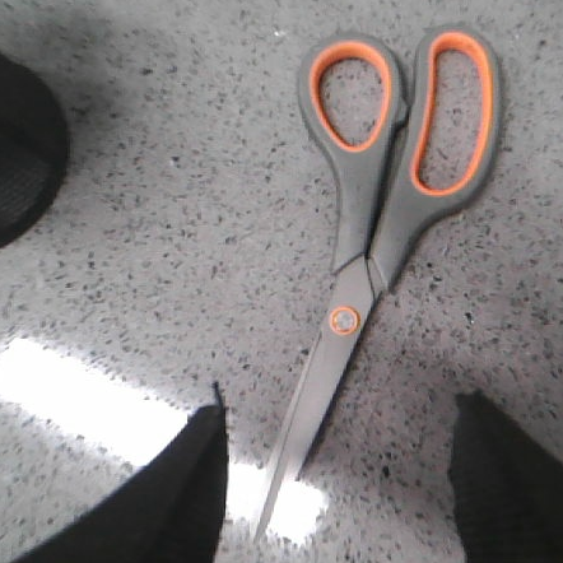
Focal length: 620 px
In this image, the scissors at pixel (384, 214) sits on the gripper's right.
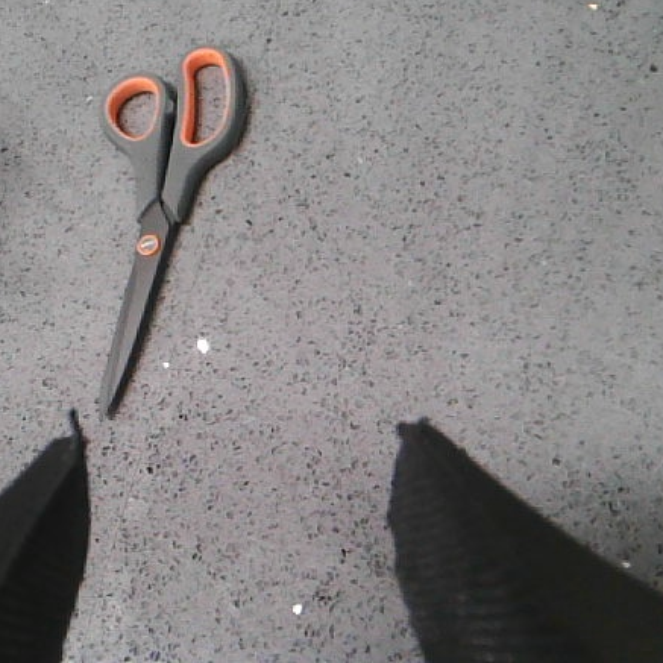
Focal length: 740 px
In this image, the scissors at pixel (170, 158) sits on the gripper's left.
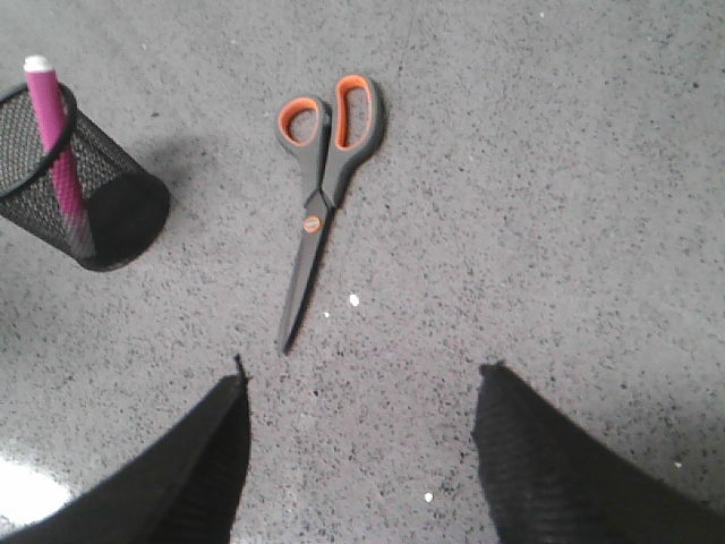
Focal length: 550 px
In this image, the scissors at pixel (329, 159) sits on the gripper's left.
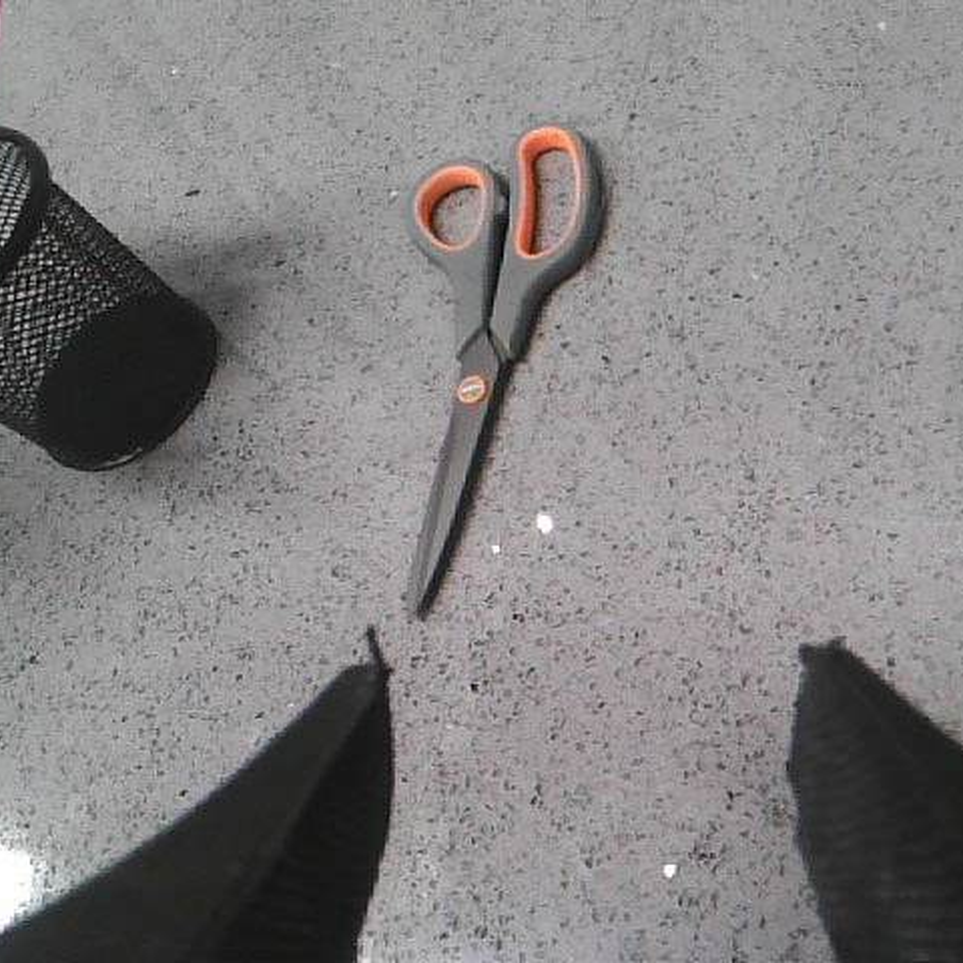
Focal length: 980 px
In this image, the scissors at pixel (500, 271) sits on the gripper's left.
